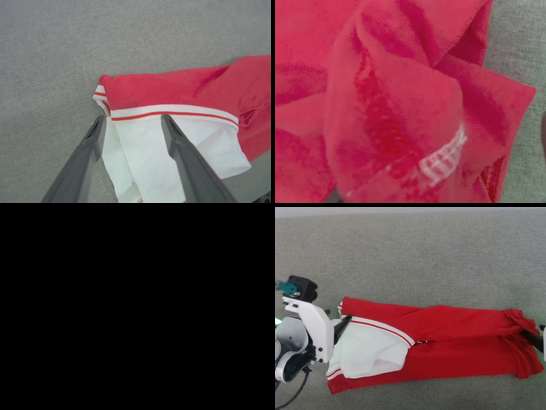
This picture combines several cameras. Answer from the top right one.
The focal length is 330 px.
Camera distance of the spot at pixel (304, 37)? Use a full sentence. Seen from the camera, the spot at pixel (304, 37) lies at a depth of 136 mm.
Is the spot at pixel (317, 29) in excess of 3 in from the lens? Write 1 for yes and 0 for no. 1
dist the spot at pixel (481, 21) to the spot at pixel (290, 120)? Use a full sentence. The distance separating the spot at pixel (481, 21) and the spot at pixel (290, 120) is roughly 79 mm.
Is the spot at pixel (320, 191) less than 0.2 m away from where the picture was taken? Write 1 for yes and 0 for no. 1
